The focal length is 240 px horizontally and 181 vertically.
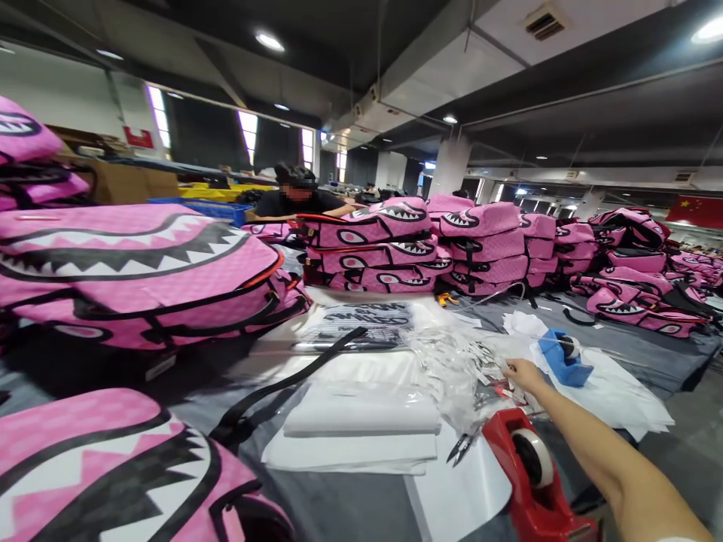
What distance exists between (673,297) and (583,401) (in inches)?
54.26

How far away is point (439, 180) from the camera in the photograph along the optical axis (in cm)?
667.6

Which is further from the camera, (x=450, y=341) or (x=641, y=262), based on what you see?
(x=641, y=262)

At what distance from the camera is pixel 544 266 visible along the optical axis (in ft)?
3.632

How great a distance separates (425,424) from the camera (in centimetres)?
44.7

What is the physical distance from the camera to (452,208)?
1217 mm

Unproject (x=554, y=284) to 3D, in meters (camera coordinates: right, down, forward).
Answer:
(1.223, 0.126, 1.240)

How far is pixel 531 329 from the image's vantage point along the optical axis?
724 millimetres

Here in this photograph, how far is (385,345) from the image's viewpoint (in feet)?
2.277

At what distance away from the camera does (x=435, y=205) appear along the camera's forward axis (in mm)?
1259

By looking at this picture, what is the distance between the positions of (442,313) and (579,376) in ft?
1.658

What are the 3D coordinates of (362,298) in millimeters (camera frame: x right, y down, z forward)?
(7, 146, 1019)

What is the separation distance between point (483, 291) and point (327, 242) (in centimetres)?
71.3

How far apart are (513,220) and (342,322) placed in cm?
87.8

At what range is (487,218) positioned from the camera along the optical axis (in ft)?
2.650

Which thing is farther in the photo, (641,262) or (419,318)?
(641,262)

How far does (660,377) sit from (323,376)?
1.024m

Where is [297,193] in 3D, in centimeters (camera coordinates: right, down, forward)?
(-34.0, -61.2, 169.7)

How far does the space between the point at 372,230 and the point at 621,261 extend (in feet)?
5.206

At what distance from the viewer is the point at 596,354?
1.873ft
